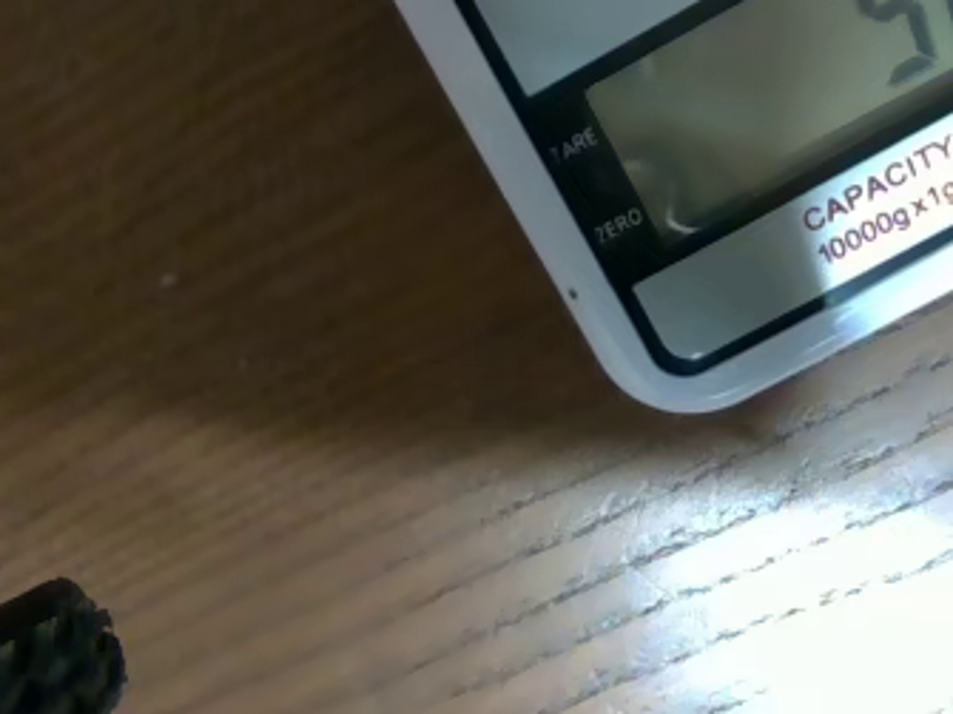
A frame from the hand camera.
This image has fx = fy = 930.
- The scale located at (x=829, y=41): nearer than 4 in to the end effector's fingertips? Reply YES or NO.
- YES
